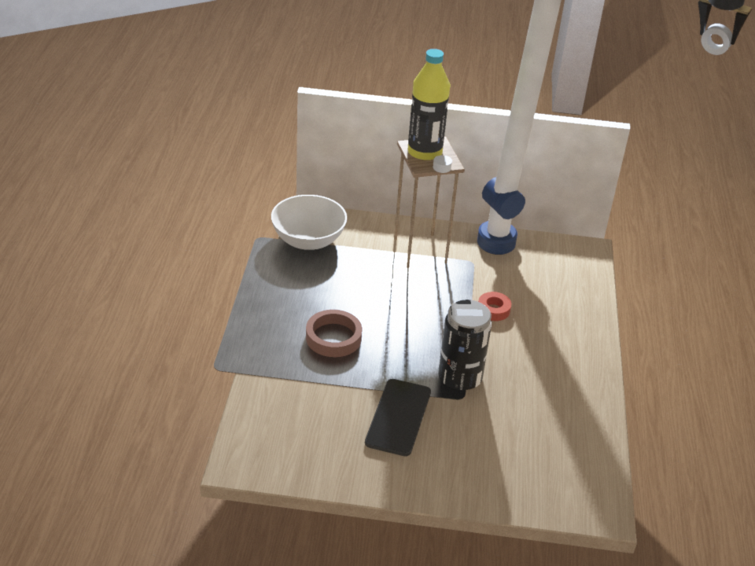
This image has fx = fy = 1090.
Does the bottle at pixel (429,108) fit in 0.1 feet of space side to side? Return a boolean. false
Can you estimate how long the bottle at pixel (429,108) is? 0.7 feet
